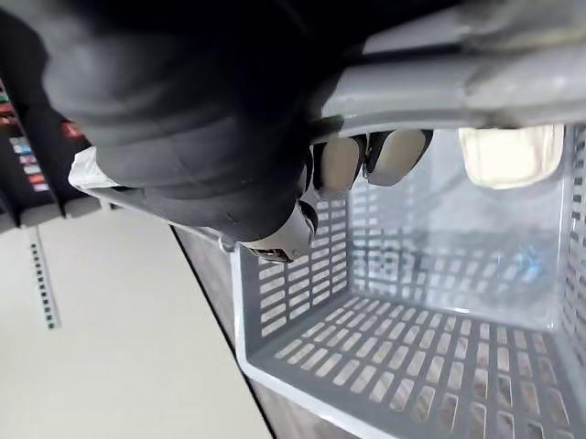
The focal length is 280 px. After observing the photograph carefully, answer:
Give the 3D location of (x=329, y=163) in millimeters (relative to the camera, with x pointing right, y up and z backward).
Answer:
(14, 22, -90)

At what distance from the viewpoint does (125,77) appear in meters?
0.04

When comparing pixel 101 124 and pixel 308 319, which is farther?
pixel 308 319

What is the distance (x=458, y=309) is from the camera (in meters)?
0.30

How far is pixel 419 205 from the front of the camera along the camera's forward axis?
325 millimetres

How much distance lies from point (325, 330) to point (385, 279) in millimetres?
108

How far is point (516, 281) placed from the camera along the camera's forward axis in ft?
0.91

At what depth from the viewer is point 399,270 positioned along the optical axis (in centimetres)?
34.9

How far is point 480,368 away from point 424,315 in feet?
0.26

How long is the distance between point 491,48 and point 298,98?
39 mm

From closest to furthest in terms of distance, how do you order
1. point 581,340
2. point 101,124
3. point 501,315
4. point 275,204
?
point 101,124 < point 275,204 < point 581,340 < point 501,315

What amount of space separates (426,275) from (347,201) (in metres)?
0.13

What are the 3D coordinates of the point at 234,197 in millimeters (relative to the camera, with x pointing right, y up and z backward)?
(-12, 8, -67)

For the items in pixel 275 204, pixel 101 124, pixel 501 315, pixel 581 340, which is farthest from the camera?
pixel 501 315

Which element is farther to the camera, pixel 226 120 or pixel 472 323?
pixel 472 323

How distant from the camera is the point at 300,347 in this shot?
298 mm

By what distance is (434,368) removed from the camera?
237 millimetres

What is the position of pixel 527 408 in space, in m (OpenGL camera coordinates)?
(0.171, -0.126, -0.190)

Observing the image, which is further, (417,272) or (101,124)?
(417,272)

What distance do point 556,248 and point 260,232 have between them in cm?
30.5

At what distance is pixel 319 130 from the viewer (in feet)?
0.23

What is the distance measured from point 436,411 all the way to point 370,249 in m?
0.20

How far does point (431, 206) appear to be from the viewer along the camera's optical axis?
0.32 m
